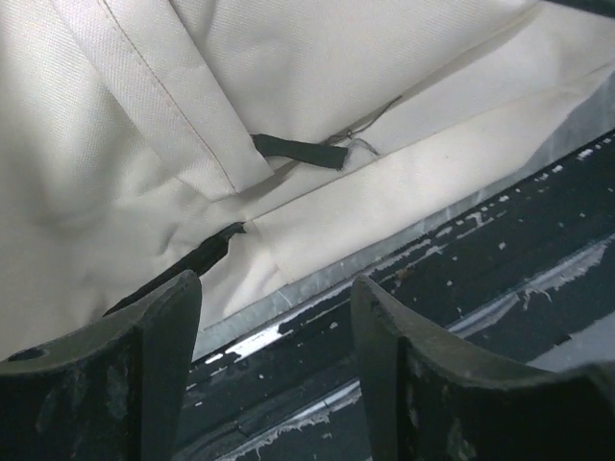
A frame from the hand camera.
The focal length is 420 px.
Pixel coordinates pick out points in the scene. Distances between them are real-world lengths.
how far apart the point at column 307, row 303 and the point at column 517, row 264
5 inches
At what distance from the camera does the point at column 99, row 65 appear?
6 inches
Which is the more distant of the point at column 201, row 119 and the point at column 494, row 178?
The point at column 494, row 178
